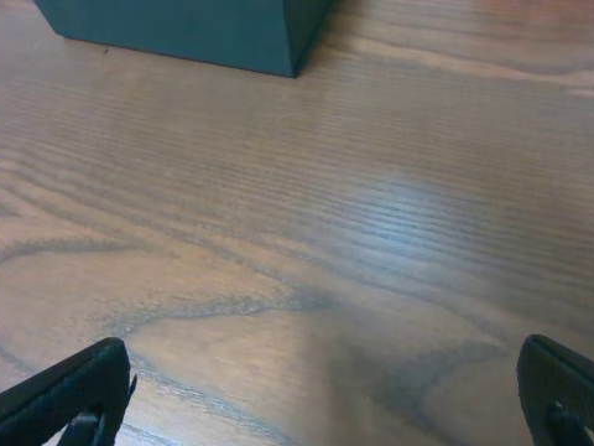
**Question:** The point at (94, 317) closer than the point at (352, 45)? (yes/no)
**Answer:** yes

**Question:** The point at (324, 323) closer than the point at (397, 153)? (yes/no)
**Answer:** yes

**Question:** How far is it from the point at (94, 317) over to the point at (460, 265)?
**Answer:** 18.4 centimetres

